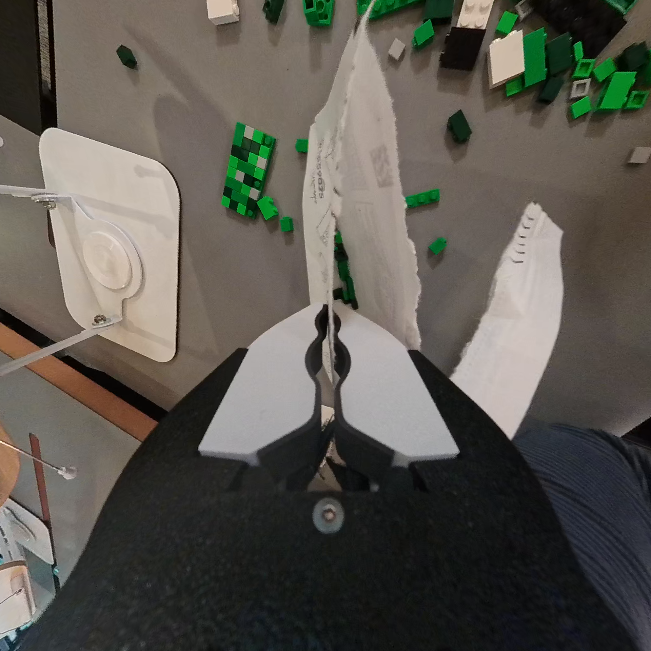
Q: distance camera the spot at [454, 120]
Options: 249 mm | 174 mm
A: 174 mm
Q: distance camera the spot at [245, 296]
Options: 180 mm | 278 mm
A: 278 mm
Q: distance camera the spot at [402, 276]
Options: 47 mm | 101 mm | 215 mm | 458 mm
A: 101 mm
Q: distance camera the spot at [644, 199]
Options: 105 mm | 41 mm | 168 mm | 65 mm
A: 168 mm
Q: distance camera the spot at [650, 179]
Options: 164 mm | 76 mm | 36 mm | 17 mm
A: 164 mm
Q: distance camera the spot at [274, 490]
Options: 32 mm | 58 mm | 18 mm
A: 58 mm
